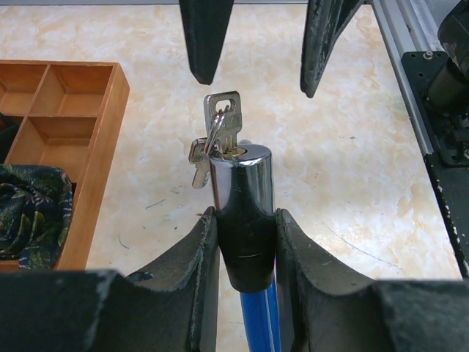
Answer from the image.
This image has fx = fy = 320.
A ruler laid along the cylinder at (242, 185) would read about 6.1cm.
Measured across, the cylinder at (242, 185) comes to 2.2cm.
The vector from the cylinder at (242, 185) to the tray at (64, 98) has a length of 42.3cm.
